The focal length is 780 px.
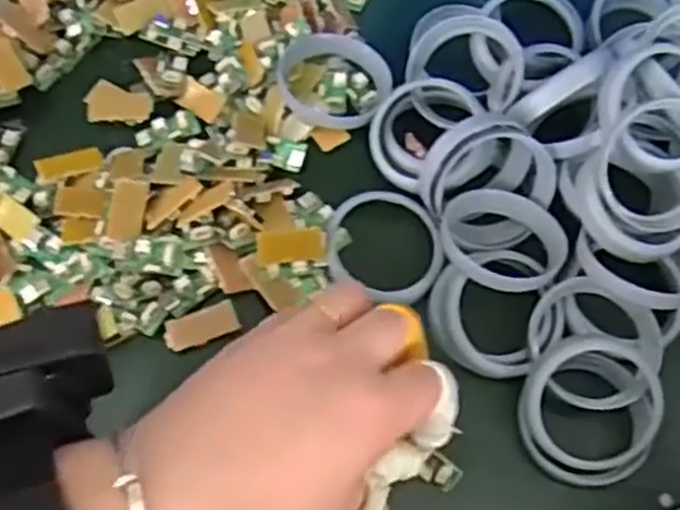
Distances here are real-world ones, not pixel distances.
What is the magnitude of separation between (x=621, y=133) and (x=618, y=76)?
2.8 centimetres

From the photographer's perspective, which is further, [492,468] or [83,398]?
[492,468]

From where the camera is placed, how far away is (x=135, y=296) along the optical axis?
359 mm

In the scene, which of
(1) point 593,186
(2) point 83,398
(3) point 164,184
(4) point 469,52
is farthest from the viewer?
(4) point 469,52

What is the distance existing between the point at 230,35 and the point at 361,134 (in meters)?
0.102

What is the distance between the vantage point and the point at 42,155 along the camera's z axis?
412 millimetres

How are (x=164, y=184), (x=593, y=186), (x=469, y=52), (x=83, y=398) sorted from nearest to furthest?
(x=83, y=398) → (x=593, y=186) → (x=164, y=184) → (x=469, y=52)

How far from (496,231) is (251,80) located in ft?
0.504

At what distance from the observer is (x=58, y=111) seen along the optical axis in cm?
42.5

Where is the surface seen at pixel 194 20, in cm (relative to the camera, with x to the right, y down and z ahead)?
(-8.2, -13.3, 44.6)

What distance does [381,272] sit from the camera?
37.9 centimetres

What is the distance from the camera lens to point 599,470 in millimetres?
335

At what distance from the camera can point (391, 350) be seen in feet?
0.966

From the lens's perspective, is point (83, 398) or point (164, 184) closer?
point (83, 398)

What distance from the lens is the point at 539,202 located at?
0.385m

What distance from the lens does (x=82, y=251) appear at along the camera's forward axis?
376 millimetres

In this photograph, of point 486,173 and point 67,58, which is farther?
point 67,58

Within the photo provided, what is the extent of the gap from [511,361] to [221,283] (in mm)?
138

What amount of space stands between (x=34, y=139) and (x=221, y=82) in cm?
10.3

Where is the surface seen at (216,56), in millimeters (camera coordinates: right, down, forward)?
(-69, -111, 439)

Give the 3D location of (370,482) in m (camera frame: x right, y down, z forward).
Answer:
(0.011, 0.085, 0.292)

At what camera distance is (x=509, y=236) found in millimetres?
392

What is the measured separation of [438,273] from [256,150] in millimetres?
110
